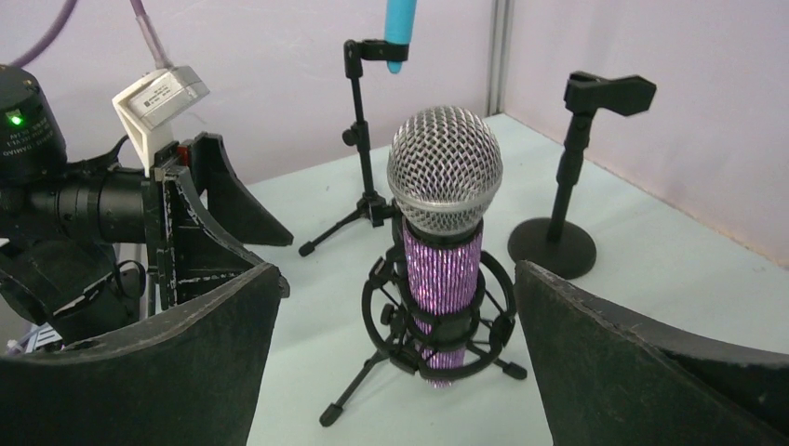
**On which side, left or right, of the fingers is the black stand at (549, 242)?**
right

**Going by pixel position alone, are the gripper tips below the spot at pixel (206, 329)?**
no

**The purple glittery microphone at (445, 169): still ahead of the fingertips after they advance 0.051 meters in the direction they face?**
no

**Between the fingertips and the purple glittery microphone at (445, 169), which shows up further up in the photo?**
the purple glittery microphone at (445, 169)

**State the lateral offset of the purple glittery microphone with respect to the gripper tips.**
right: 0.019 meters

